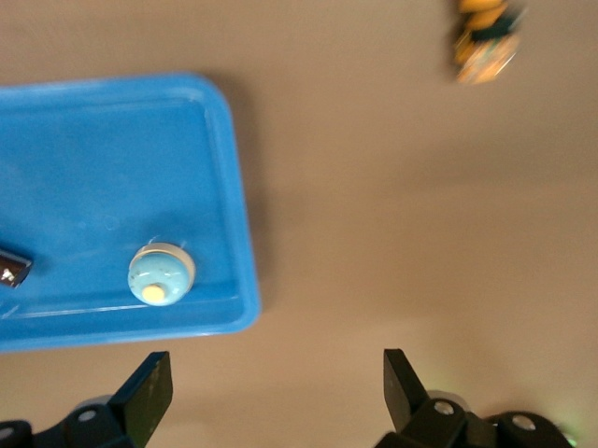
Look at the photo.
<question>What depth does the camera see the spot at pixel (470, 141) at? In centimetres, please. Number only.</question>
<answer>33.2</answer>
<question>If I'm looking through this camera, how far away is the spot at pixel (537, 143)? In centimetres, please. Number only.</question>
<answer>33.7</answer>
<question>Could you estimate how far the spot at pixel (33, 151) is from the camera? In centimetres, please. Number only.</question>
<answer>31.6</answer>
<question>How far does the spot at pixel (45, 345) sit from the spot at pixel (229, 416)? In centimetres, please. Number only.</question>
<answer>25.3</answer>
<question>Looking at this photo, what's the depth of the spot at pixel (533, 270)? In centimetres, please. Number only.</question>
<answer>40.8</answer>
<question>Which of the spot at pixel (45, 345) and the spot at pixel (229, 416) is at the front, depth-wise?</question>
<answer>spot at pixel (45, 345)</answer>
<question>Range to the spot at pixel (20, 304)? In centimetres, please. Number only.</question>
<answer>39.5</answer>
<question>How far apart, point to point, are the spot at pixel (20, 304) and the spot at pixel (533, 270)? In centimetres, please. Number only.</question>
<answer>57.6</answer>
